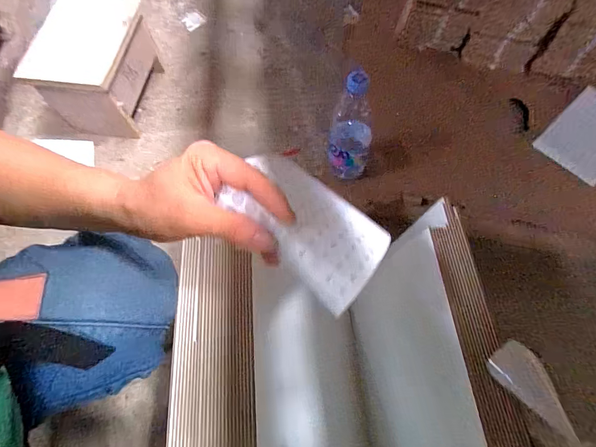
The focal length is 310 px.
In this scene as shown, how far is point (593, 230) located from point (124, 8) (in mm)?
983

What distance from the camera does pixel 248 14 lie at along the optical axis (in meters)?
0.973

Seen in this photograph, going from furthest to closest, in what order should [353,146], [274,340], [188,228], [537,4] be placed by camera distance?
[537,4]
[353,146]
[274,340]
[188,228]

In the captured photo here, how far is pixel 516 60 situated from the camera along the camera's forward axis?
0.670 meters

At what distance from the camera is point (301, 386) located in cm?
34.9

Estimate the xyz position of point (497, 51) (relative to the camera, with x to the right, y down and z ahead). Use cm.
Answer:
(42.3, -36.4, 66.7)

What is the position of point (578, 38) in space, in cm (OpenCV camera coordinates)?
(53.5, -35.3, 59.9)

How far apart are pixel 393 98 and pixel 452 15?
0.192 metres

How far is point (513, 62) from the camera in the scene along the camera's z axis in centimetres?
67.6

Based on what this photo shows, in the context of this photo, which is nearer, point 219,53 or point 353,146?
point 353,146

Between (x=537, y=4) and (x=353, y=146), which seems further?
(x=537, y=4)

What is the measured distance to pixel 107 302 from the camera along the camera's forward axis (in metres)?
0.260

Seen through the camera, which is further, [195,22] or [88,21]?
[195,22]

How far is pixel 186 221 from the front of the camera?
0.208 m

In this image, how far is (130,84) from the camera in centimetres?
73.4

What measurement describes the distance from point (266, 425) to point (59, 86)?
705mm

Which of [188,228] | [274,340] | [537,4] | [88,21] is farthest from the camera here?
[88,21]

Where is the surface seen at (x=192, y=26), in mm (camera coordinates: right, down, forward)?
(-315, -591, 943)

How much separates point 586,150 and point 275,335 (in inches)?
26.82

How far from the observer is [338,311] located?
0.204 m

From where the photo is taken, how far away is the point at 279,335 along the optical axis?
1.227 feet

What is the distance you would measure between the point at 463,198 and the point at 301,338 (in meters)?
0.418

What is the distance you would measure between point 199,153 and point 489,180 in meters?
0.580
